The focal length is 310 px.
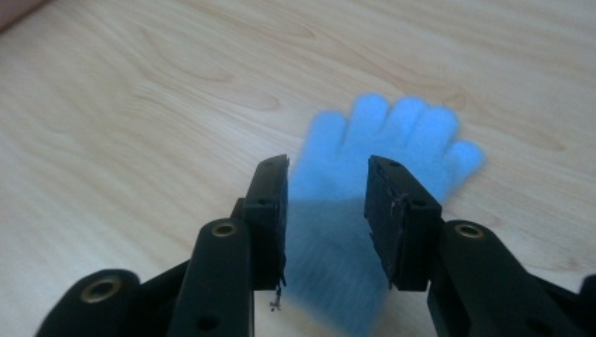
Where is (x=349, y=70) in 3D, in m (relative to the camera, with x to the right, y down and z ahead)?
(0.034, -0.064, 0.200)

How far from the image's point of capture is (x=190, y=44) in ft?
0.74

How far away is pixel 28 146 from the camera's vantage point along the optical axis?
0.638 ft

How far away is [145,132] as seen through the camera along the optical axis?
19.1 cm

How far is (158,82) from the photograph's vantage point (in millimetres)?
210

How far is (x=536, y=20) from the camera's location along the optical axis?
20.6 centimetres

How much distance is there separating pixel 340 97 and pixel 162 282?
154 millimetres

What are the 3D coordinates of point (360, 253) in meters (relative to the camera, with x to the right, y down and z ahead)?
(0.027, 0.036, 0.129)

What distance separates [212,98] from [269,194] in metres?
0.14

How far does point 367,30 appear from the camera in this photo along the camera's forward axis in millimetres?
216

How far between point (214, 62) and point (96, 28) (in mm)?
113

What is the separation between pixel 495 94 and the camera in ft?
0.59

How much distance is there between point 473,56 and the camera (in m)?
0.20

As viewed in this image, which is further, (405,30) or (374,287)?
(405,30)

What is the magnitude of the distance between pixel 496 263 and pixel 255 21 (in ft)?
0.74

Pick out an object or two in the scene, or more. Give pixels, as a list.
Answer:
- light blue knitted glove [361, 174]

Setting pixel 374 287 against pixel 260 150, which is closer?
pixel 374 287

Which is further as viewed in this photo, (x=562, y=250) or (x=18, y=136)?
(x=18, y=136)
